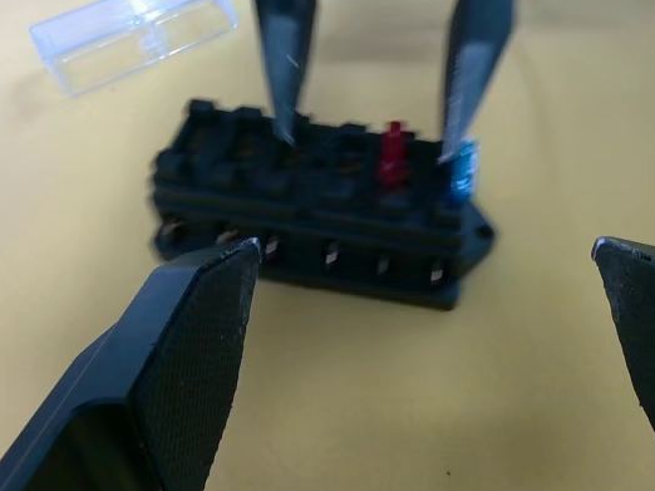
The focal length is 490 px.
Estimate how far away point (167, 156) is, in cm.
14.8
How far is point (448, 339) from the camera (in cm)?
13.6
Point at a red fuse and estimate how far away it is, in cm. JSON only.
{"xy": [394, 151], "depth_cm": 14.1}
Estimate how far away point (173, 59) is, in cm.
23.4
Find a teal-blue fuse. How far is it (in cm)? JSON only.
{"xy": [462, 172], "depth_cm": 14.0}
